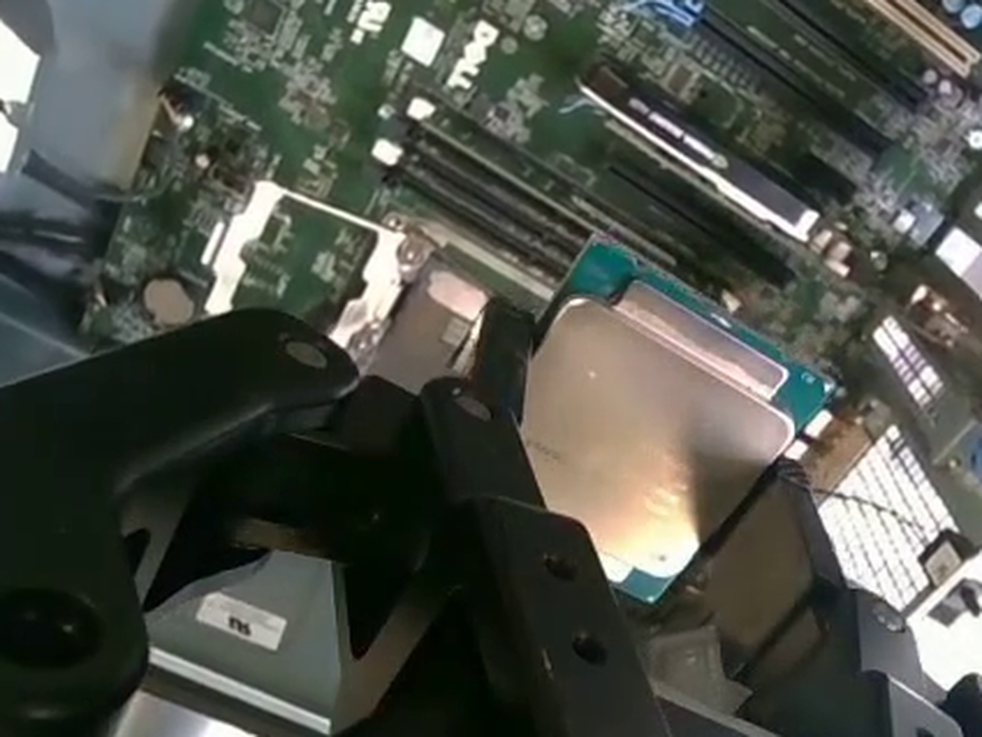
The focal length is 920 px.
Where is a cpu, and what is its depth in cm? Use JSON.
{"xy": [656, 448], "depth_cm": 14.5}
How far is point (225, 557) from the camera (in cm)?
9.9
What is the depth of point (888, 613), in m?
0.120
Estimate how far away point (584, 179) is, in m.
0.362
